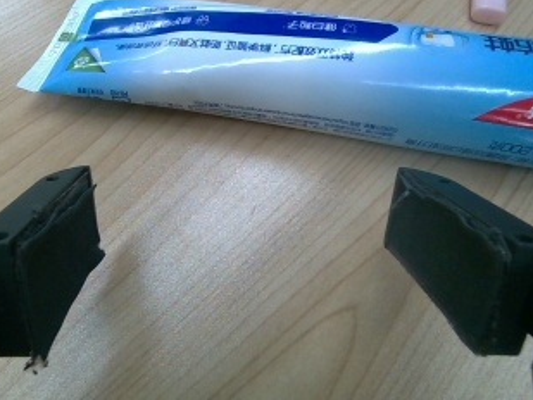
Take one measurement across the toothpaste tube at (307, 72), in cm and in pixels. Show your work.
True size ~ 3.5 cm
Edge pixels: (301, 126), (314, 14)
Apparent size = sqrt((314 - 301)**2 + (126 - 14)**2) = 113 px
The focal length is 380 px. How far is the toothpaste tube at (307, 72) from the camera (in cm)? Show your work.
Distance from the camera = focal length * true size / apparent size = 380 * 3.5 / 113 = 11.8 cm
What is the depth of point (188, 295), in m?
0.114
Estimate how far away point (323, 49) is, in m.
0.113
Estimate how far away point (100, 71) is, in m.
0.128
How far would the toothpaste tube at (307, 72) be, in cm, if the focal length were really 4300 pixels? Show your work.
Distance from the camera = focal length * true size / apparent size = 4300 * 3.5 / 113 = 133.2 cm
